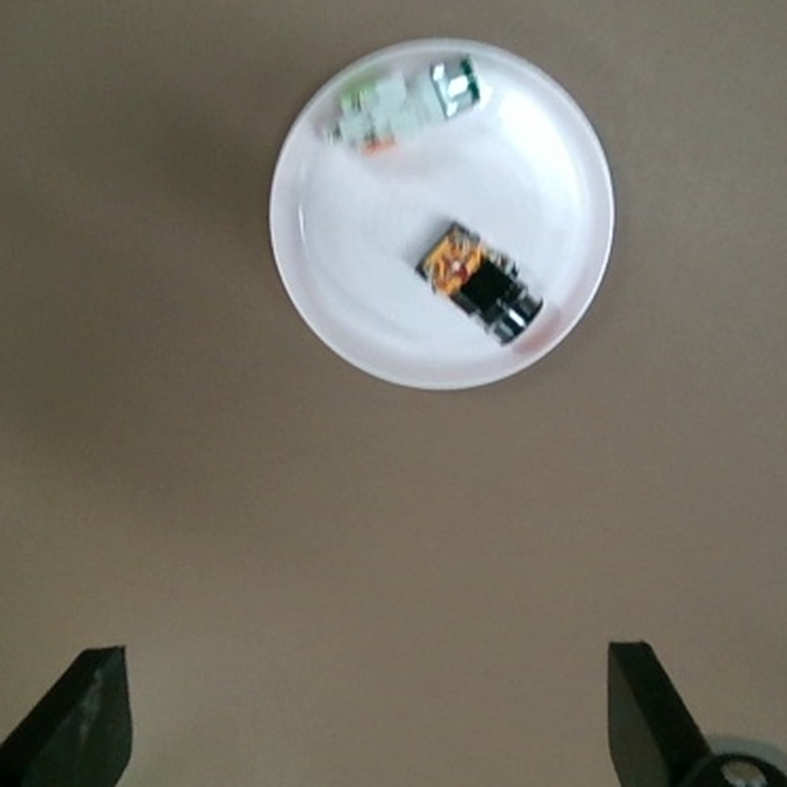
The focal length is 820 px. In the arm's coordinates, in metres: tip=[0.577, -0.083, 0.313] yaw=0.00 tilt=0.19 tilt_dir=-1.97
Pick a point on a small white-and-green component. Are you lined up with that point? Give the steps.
Small white-and-green component: at (411, 104)
Spot straight below the gripper: (436, 312)
Offset right in the picture ≈ -0.010 m
Offset up in the picture ≈ 0.113 m
Picture right, in the arm's axes = (cos(yaw), sin(yaw)) = (cos(0.00), sin(0.00)) = (1.000, 0.000)
Picture up, in the arm's axes = (-sin(yaw), cos(yaw)) = (0.000, 1.000)
Move = offset right * picture right + offset up * picture up = -0.010 * (1.000, 0.000) + 0.113 * (0.000, 1.000) = (-0.010, 0.113) m
New position = tip + move = (0.577, -0.083) + (-0.010, 0.113) = (0.567, 0.030) m
Length of the move = sqrt((-0.010)^2 + 0.113^2) = 0.113 m
Lined up (within 0.02 m)? 0.113 >= 0.02, so no
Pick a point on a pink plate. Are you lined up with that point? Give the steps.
Pink plate: at (365, 285)
Spot straight below the gripper: (436, 312)
Offset right in the picture ≈ -0.040 m
Offset up in the picture ≈ 0.016 m
Picture right, in the arm's axes = (cos(yaw), sin(yaw)) = (cos(0.00), sin(0.00)) = (1.000, 0.000)
Picture up, in the arm's axes = (-sin(yaw), cos(yaw)) = (0.000, 1.000)
Move = offset right * picture right + offset up * picture up = -0.040 * (1.000, 0.000) + 0.016 * (0.000, 1.000) = (-0.040, 0.016) m
New position = tip + move = (0.577, -0.083) + (-0.040, 0.016) = (0.537, -0.067) m
Length of the move = sqrt((-0.040)^2 + 0.016^2) = 0.043 m
Lined up (within 0.02 m)? 0.043 >= 0.02, so no
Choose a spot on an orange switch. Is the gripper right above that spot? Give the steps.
Orange switch: at (480, 280)
Spot straight below the gripper: (436, 312)
Offset right in the picture ≈ 0.025 m
Offset up in the picture ≈ 0.022 m
Picture right, in the arm's axes = (cos(yaw), sin(yaw)) = (cos(0.00), sin(0.00)) = (1.000, 0.000)
Picture up, in the arm's axes = (-sin(yaw), cos(yaw)) = (0.000, 1.000)
Move = offset right * picture right + offset up * picture up = 0.025 * (1.000, 0.000) + 0.022 * (0.000, 1.000) = (0.025, 0.022) m
New position = tip + move = (0.577, -0.083) + (0.025, 0.022) = (0.602, -0.061) m
Length of the move = sqrt(0.025^2 + 0.022^2) = 0.033 m
Lined up (within 0.02 m)? 0.033 >= 0.02, so no
